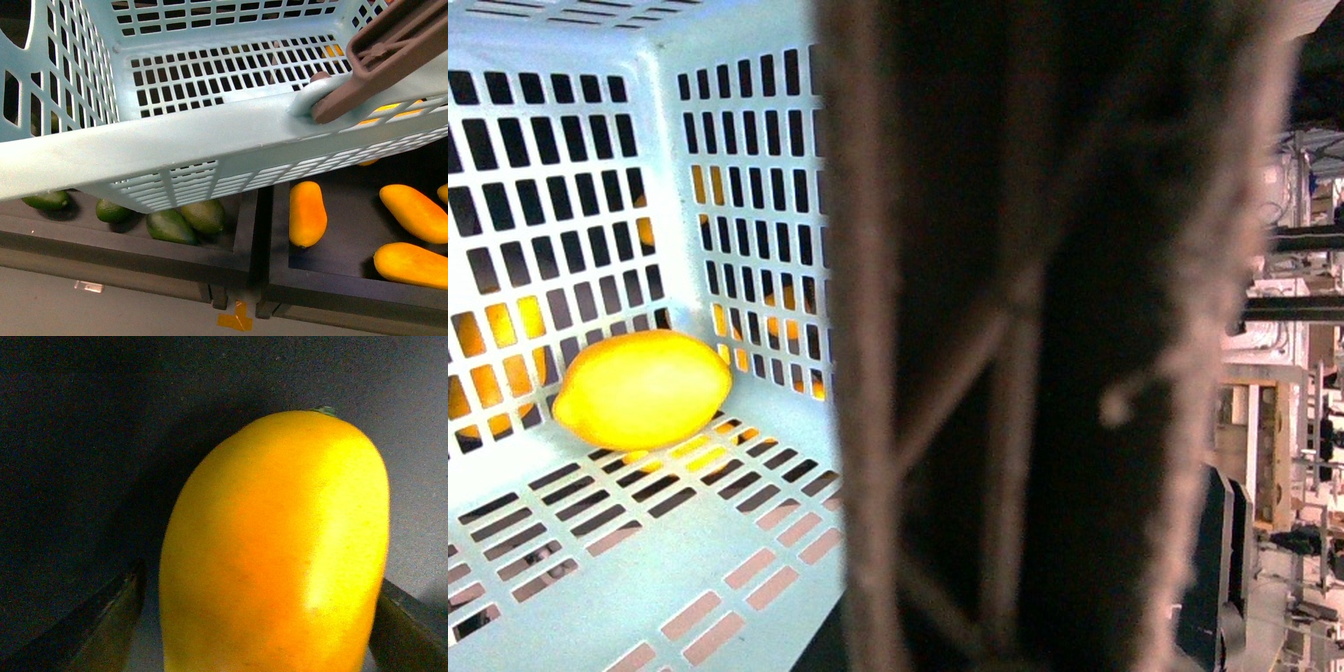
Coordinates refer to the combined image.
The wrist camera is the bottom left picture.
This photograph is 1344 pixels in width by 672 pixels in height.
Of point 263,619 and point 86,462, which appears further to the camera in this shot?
point 86,462

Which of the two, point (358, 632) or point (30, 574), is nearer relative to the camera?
point (358, 632)

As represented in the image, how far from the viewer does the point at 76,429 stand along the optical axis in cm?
10.9

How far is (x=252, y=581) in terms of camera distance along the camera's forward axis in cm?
6.3

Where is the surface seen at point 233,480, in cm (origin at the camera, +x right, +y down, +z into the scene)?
(0.2, -0.6, 6.7)

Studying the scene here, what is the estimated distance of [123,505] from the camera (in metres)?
0.113

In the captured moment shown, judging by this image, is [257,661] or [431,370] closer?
[257,661]

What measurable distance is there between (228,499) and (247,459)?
0.011m

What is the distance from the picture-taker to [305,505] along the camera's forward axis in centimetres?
6.3

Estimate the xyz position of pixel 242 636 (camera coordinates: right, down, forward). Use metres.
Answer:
(0.004, 0.030, 0.064)

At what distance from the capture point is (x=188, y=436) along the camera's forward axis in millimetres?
106

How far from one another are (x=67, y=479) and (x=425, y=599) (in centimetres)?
15.1

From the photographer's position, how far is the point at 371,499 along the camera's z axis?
6.8 cm

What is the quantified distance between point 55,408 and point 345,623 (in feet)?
0.405

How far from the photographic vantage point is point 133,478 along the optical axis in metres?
0.111

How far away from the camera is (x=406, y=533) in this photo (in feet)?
0.352

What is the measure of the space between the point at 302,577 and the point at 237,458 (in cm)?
3.2

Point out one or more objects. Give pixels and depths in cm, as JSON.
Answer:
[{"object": "mango", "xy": [280, 539], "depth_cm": 6.3}]
